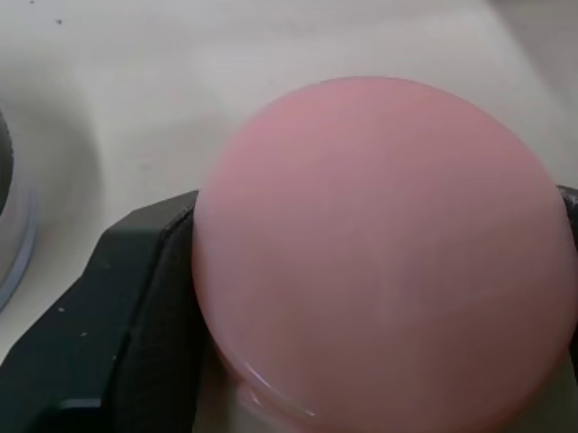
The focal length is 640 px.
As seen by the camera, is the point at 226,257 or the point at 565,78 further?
the point at 565,78

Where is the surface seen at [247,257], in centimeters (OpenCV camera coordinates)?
(-0.5, 0.5, 8.4)

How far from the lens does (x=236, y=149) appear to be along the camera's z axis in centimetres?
9.5

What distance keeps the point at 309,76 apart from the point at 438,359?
6.8 cm

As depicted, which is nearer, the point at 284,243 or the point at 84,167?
the point at 284,243

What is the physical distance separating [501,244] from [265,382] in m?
0.04

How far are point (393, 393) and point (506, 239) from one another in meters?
0.03

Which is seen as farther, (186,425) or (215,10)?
(215,10)

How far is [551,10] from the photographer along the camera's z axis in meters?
0.14

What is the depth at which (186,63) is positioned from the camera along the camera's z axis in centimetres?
12.7

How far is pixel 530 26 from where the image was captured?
13.8cm

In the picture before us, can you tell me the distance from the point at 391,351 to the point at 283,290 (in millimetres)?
15

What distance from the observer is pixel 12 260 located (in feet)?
0.32

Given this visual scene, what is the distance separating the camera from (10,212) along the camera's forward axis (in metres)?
0.09

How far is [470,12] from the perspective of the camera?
0.14 metres

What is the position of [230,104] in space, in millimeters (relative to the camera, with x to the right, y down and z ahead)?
(-11, -22, 121)

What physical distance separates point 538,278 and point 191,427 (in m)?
0.05

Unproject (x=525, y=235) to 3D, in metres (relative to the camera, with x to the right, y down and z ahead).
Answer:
(0.032, 0.002, 0.085)

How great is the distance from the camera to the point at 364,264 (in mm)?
82

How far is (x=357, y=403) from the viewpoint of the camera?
0.08 metres

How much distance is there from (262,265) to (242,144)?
0.070 ft
